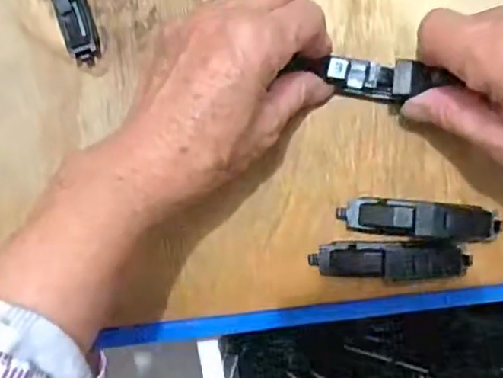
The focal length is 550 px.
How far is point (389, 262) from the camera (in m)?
0.299
